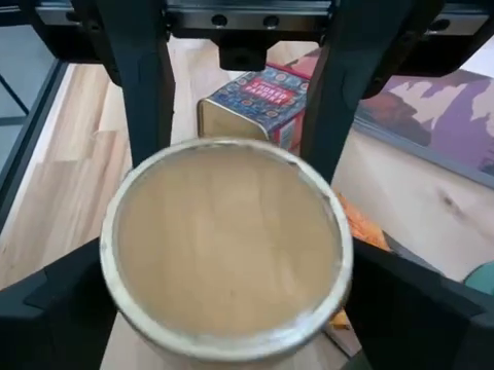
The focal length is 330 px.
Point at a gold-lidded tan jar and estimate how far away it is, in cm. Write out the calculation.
Pixel: (225, 248)
Edge pixels: (100, 250), (352, 250)
Apparent span = 352 - 100 = 252 px
Physical span ≈ 5.5 cm
Depth = focal length · physical span / apparent span = 330 · 5.5 / 252 = 7.2 cm
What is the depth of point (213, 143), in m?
0.092
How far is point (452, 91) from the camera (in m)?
0.310
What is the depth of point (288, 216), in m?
0.080
